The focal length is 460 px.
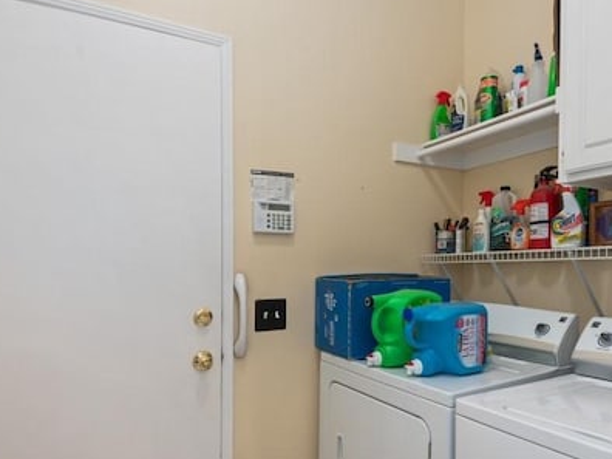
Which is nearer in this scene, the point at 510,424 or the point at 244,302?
the point at 510,424

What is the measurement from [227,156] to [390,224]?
80cm

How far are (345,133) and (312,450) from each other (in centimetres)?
139

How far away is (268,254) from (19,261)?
2.66 ft

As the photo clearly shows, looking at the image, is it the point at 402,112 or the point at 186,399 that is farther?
the point at 402,112

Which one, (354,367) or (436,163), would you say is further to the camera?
(436,163)

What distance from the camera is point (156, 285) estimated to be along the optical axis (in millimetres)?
1754

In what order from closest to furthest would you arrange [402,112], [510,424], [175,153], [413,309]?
[510,424] < [413,309] < [175,153] < [402,112]

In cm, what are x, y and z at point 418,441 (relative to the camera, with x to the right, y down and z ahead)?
(33, 62, 128)

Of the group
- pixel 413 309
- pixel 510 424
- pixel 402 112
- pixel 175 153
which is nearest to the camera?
pixel 510 424

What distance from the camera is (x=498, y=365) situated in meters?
1.55

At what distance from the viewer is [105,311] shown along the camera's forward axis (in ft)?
5.53

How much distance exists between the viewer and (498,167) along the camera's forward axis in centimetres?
212

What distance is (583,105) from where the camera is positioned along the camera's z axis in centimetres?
133

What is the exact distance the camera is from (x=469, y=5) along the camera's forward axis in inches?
93.2

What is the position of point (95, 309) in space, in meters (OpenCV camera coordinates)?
(-0.70, 0.28, 1.67)

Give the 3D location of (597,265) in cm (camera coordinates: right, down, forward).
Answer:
(111, 13, 163)

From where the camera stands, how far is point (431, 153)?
222cm

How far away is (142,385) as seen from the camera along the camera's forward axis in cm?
172

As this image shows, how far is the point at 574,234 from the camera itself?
4.92 feet

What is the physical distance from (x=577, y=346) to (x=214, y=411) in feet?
4.34

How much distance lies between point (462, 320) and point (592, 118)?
74 cm

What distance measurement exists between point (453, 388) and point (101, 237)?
1258 millimetres
